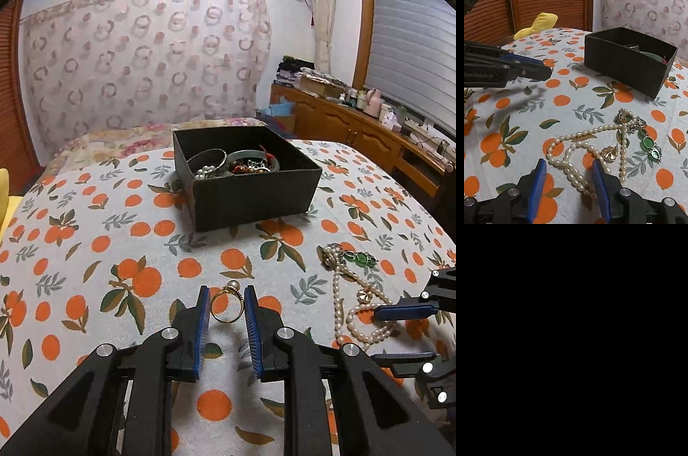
Prompt: how far away is the gold pendant near (609, 153) from the camera in this shot
(in centimetres) Just the number.
Response: 13.3

Prompt: What's the depth of point (528, 208) in this frame, in centimetres? Just the number.
Response: 6.0

Prompt: Now determine: point (634, 204) or point (498, 10), which is farther from the camera?
Response: point (498, 10)

Prompt: Point (567, 17) closer than point (518, 142)? Write 1 for yes and 0 for no.
Response: 0

Prompt: Give me the depth of point (604, 94). (in centimetres) Just the number.
Response: 19.9

Prompt: How far do you reckon point (498, 10) is from the gold pendant near (609, 153), in centimetres? Just the number.
Response: 93.0

Prompt: Find the depth of point (609, 217). (in centimetres) Just the number.
Response: 5.8

Prompt: Calculate the distance from point (518, 142) to point (609, 217). (in centimetres) Just the number.
Response: 11.6

